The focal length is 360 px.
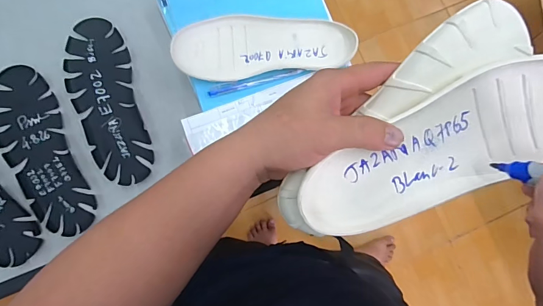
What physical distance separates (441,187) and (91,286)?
255 mm

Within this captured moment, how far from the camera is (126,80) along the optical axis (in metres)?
0.534

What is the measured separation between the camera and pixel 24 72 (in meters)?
0.533

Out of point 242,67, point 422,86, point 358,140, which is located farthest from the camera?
point 242,67

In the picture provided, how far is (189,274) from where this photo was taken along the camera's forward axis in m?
0.291

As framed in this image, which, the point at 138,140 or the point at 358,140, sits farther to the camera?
the point at 138,140

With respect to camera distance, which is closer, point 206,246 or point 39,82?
point 206,246

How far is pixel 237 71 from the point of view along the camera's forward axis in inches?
19.37

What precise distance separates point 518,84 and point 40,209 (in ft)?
1.833

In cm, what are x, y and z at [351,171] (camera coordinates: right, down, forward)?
(6.1, 1.4, 27.2)

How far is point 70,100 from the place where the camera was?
523mm

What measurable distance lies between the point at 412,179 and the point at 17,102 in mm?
541

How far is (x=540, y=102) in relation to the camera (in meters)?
0.267

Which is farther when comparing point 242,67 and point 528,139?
point 242,67

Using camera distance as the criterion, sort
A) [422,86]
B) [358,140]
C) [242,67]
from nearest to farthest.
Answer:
[358,140] < [422,86] < [242,67]

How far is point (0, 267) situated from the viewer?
1.588 feet

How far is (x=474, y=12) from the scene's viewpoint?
0.260 metres

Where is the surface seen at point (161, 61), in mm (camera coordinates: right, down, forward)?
(-163, -136, 541)

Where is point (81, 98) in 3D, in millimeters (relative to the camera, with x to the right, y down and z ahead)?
(-272, -79, 527)

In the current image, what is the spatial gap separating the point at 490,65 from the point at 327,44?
0.265 metres

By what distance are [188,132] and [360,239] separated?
869mm

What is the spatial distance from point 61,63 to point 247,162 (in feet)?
1.343

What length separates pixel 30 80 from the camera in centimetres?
52.8
